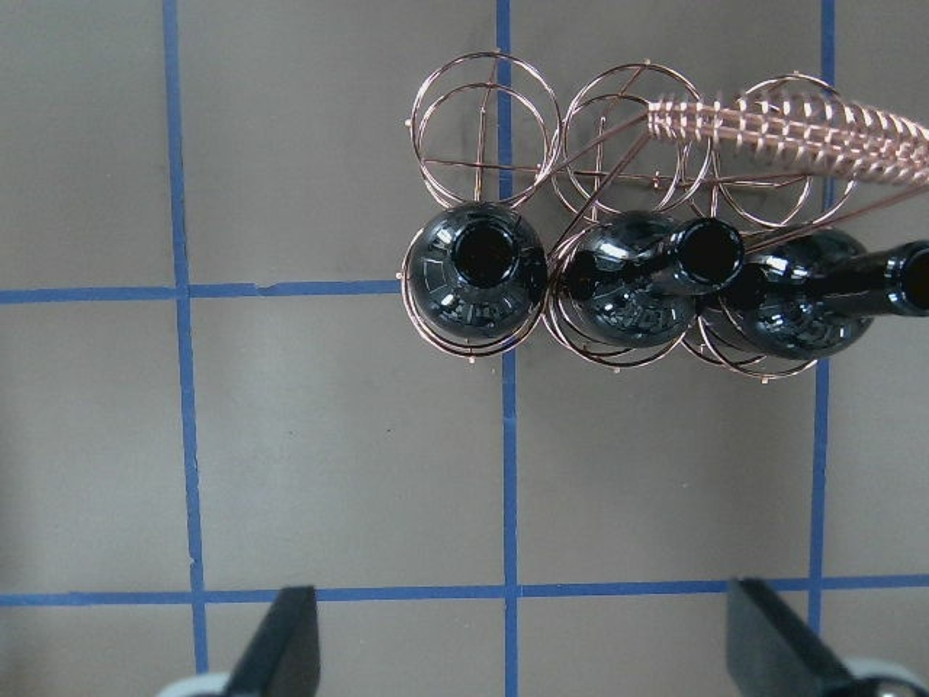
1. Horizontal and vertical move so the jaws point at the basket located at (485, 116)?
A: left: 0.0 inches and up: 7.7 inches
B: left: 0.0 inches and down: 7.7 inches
A
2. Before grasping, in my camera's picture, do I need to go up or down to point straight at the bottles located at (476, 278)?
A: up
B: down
A
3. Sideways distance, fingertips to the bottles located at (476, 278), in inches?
Left: 0.4 inches.
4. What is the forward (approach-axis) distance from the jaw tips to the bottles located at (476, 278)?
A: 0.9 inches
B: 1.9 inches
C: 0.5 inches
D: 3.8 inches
D
